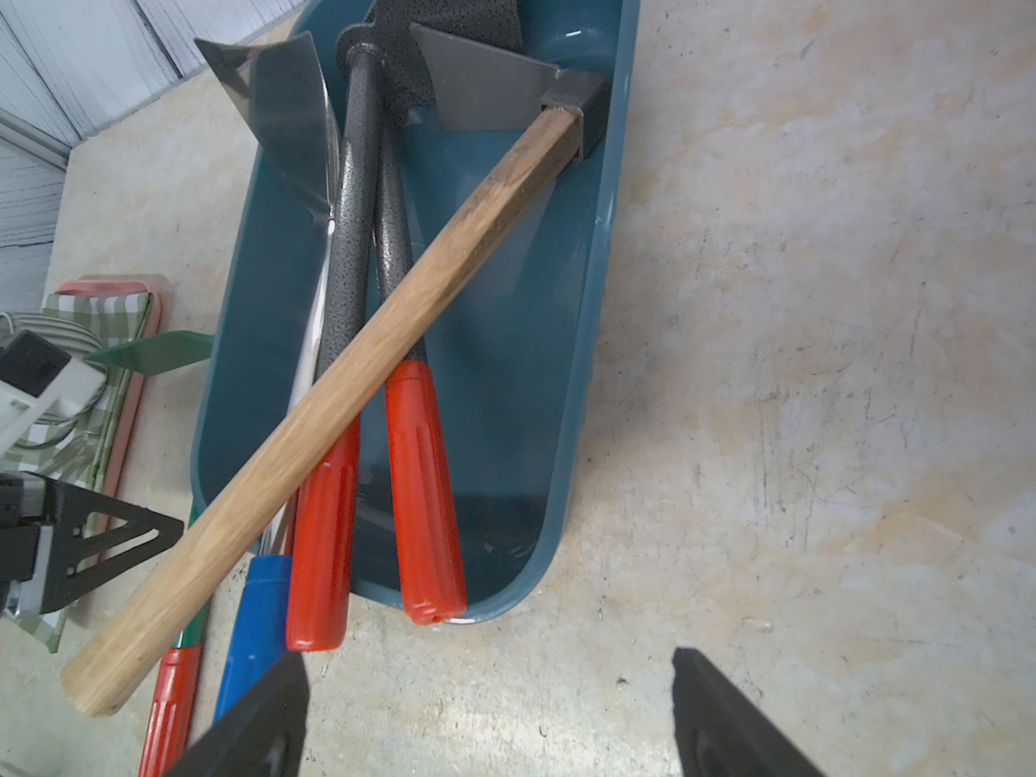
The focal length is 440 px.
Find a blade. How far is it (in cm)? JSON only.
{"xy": [271, 76], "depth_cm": 25.5}
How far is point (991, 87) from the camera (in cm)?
19.7
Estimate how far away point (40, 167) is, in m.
0.63
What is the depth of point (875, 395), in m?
0.20
